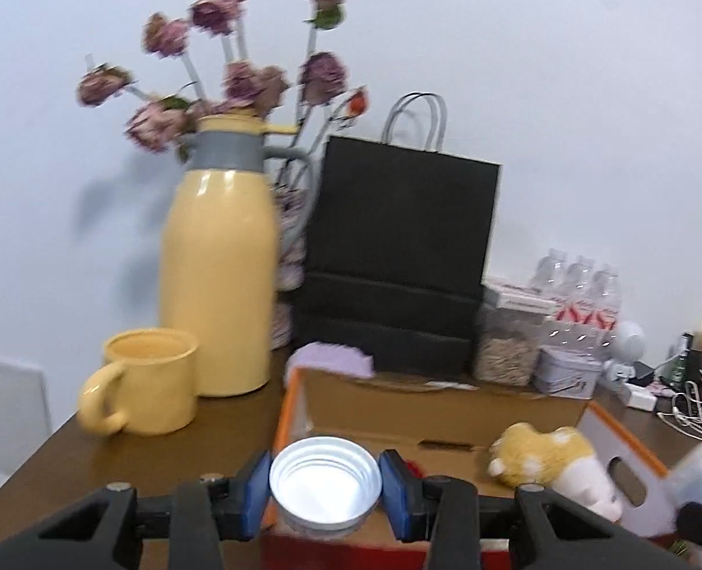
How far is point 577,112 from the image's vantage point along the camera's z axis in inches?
26.60

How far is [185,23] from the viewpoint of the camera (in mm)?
472

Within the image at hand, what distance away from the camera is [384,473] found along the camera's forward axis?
0.127 meters

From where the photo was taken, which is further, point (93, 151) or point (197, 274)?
point (93, 151)

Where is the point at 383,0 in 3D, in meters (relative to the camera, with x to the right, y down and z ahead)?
(0.064, -0.511, 0.637)

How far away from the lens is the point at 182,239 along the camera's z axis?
1.401ft

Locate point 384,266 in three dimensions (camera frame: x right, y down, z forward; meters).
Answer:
(0.047, -0.026, 0.610)

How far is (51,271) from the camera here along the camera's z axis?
704mm

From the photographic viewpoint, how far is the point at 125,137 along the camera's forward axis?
670 mm

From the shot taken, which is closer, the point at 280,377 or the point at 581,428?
the point at 581,428

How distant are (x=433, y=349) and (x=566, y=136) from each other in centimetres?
46.9

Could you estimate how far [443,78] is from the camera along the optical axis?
2.187ft

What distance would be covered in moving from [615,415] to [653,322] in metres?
0.308

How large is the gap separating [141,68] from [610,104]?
0.867 meters

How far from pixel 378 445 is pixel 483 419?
114mm

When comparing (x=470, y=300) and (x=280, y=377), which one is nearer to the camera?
(x=280, y=377)

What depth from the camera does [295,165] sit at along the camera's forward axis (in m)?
0.576

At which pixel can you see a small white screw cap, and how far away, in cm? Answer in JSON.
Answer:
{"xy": [325, 488], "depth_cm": 12.6}
